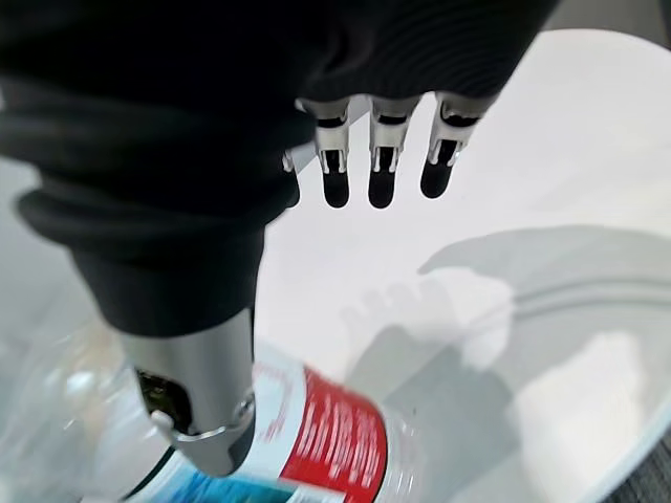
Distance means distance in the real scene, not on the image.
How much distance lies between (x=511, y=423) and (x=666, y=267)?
98 millimetres

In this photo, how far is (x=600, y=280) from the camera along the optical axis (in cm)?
16.0

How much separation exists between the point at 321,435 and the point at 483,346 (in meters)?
0.11

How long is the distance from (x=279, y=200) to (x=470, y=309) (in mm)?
176

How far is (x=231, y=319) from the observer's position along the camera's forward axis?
6.0 cm

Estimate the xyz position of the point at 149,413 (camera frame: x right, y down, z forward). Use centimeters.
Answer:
(-3.6, 3.1, 6.9)

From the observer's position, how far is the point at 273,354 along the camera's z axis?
11.1 cm

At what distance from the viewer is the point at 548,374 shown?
0.496ft

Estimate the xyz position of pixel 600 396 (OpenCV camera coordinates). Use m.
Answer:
(0.115, 0.054, 0.135)

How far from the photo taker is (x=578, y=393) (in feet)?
0.46

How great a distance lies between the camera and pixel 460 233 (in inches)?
9.31

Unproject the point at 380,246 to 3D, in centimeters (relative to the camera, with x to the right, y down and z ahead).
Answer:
(5.2, -1.7, 28.6)

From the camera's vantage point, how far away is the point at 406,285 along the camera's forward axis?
243 mm

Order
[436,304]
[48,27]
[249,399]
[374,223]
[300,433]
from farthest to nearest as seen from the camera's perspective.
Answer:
[374,223] > [436,304] > [300,433] > [249,399] > [48,27]

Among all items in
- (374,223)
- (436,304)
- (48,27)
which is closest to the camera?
(48,27)

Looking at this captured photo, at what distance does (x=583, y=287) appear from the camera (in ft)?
0.53

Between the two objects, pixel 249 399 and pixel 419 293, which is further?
pixel 419 293

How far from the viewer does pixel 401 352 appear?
8.37 inches

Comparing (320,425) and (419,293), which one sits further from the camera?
(419,293)

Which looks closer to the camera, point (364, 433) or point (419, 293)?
point (364, 433)

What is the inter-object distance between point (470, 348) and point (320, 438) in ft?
0.37

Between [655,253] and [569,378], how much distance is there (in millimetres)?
71

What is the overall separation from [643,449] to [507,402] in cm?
4.8
